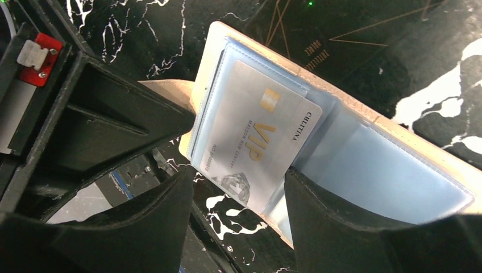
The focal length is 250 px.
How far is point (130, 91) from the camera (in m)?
0.13
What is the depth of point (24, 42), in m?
0.09
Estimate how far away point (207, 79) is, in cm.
15.3
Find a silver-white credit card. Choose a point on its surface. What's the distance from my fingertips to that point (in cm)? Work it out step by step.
Where the fingertips would meet: pixel (238, 170), depth ≈ 14.9 cm
Silver-white credit card: pixel (266, 118), depth ≈ 13.7 cm
Forward = object depth − fingertip depth = 13.7 − 14.9 = -1.2 cm
Right of the fingertips ≈ 1.6 cm
Down from the fingertips ≈ -3.1 cm
Total distance = √(forward² + right² + down²) = √((-1.2)² + 1.6² + (-3.1)²) = 3.7 cm
